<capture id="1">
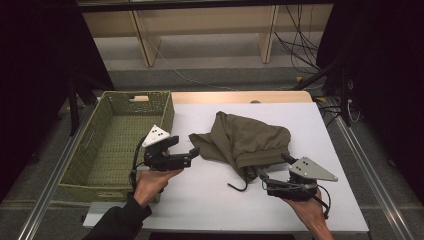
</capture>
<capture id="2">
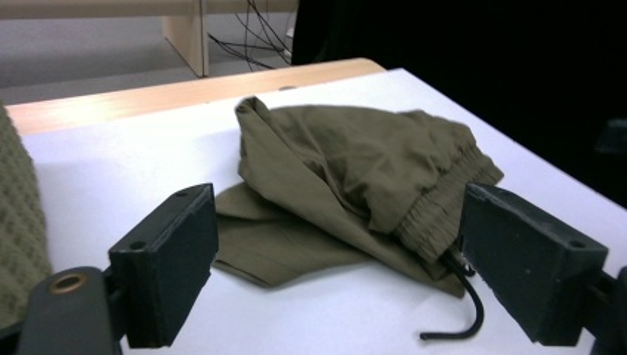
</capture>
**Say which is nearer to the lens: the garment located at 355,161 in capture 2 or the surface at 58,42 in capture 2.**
garment located at 355,161 in capture 2

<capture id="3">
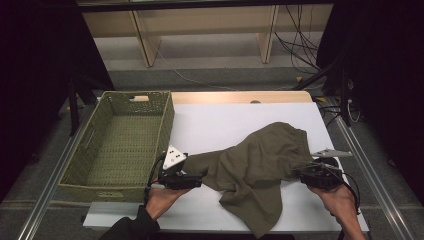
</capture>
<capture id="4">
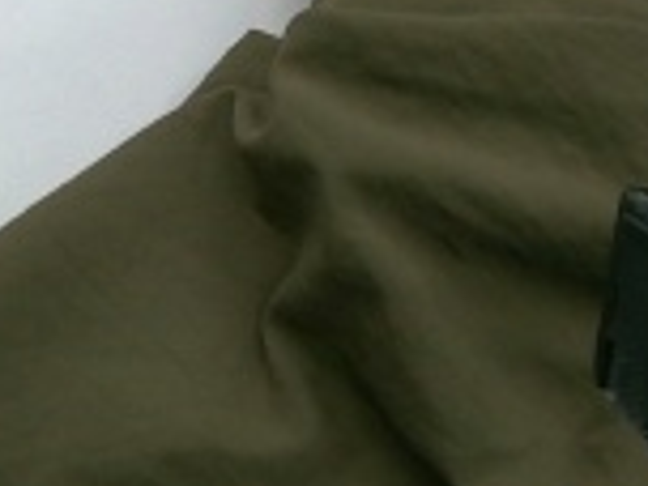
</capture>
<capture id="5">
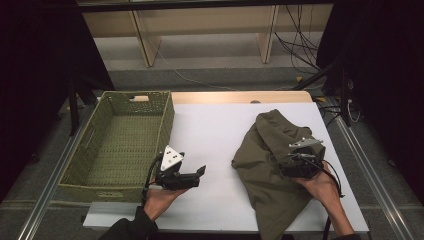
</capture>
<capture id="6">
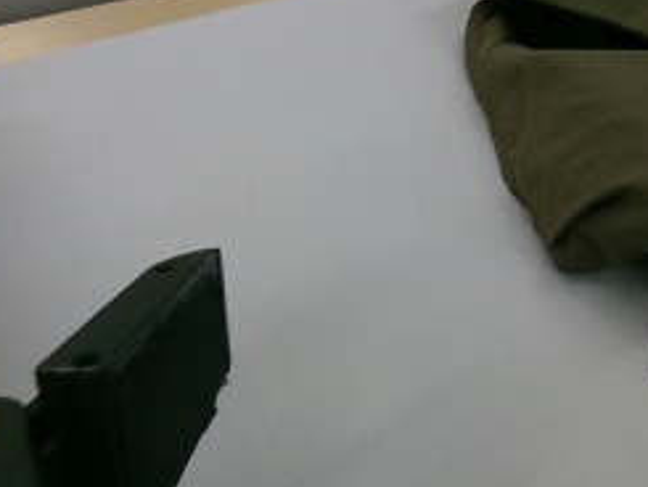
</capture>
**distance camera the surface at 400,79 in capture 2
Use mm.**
603

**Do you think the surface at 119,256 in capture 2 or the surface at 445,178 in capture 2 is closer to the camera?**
surface at 119,256 in capture 2

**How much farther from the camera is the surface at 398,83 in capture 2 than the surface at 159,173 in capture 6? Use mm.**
294

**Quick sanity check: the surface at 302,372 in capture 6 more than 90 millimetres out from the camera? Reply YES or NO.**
YES.

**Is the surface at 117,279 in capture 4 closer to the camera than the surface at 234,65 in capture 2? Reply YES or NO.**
YES.

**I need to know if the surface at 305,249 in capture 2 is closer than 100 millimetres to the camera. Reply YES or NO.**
NO.

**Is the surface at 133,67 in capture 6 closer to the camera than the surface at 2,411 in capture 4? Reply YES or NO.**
NO.

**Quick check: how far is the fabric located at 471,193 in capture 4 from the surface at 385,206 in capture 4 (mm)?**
20

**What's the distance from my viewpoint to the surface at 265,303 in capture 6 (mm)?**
238

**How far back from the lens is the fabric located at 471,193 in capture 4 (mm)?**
221

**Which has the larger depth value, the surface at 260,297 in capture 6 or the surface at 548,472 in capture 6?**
surface at 260,297 in capture 6

